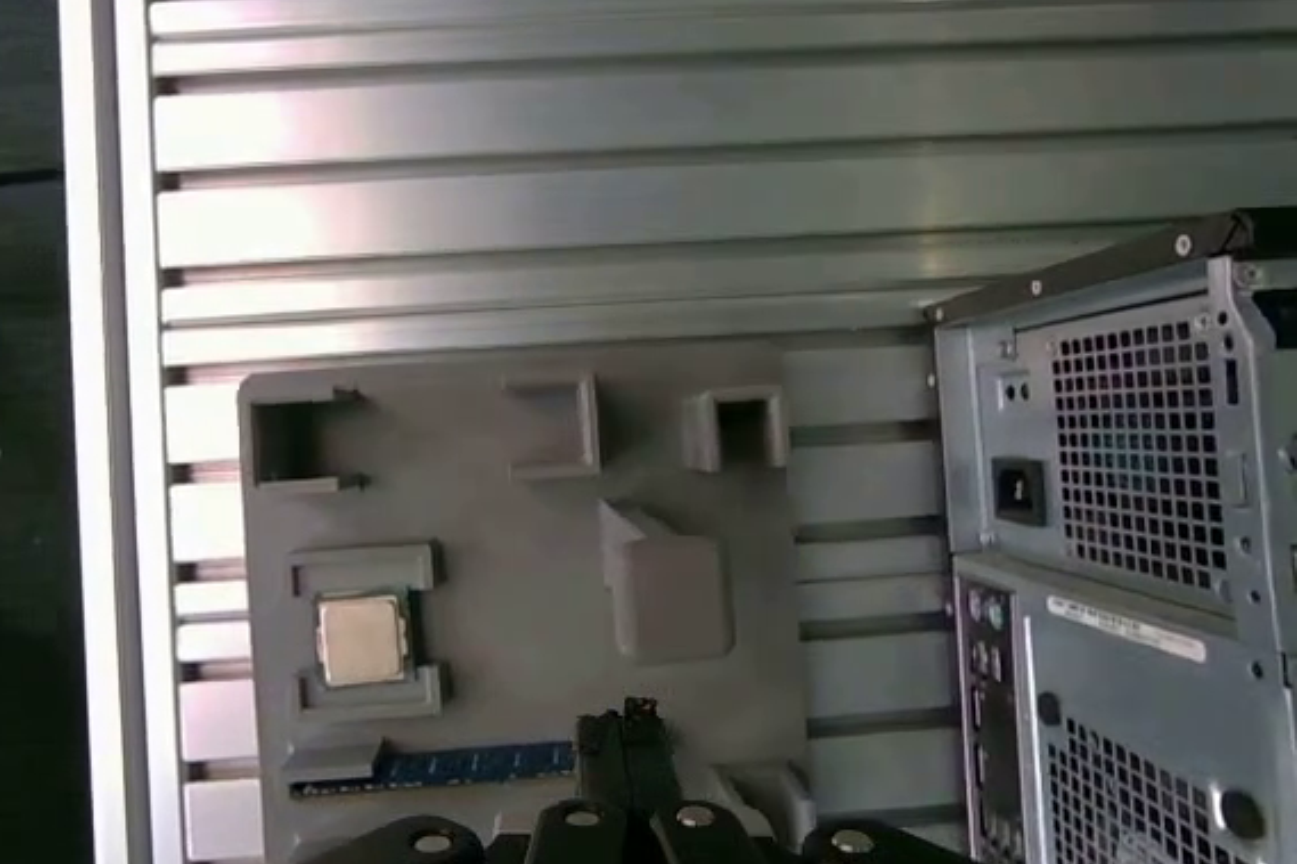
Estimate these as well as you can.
Question: Does the small square silver-topped cpu @ x=363, y=630 surpass 14 mm in width?
Answer: Yes.

